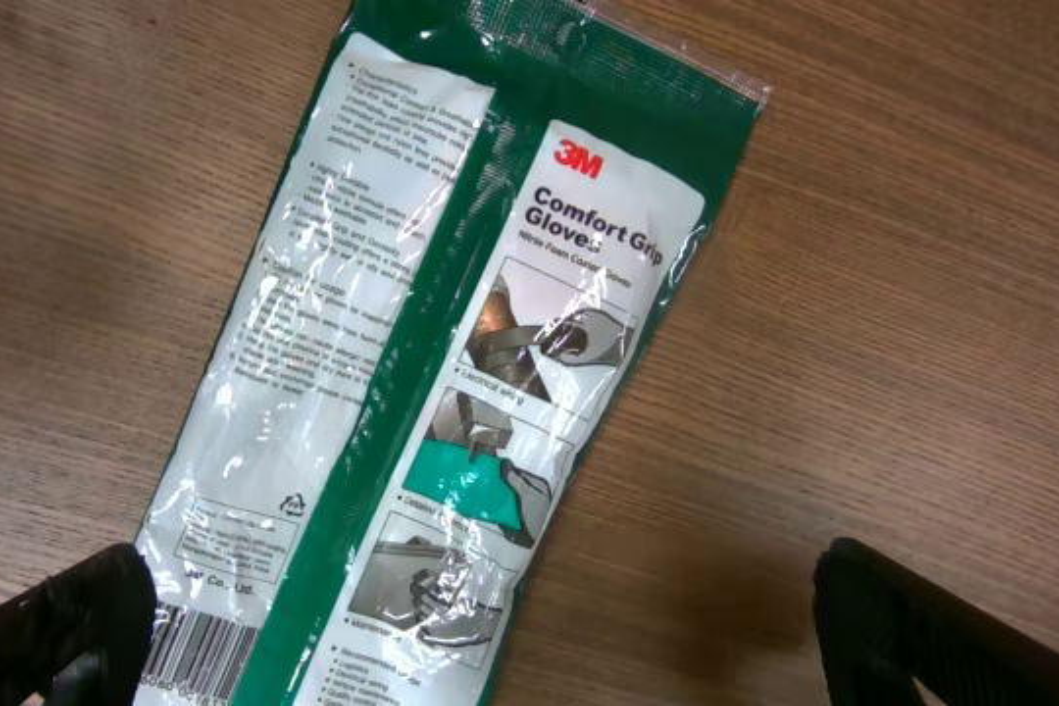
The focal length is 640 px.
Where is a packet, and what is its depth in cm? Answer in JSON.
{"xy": [520, 146], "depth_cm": 20.7}
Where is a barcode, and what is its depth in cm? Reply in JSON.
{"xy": [202, 646], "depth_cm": 21.3}
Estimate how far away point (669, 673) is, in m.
0.244
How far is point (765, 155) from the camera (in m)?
0.228
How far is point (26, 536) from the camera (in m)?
0.218
